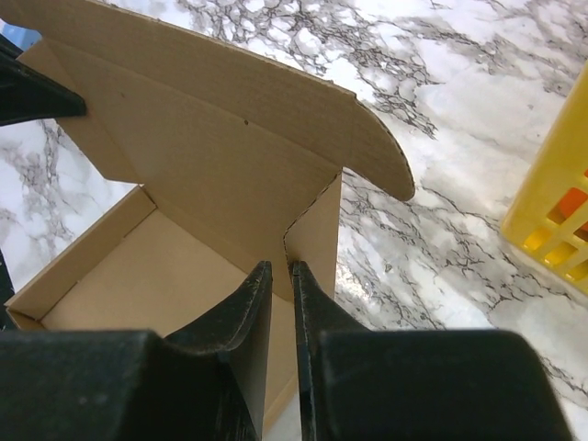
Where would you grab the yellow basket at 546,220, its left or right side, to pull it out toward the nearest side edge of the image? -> Right.
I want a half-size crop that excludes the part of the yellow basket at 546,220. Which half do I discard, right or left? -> Right.
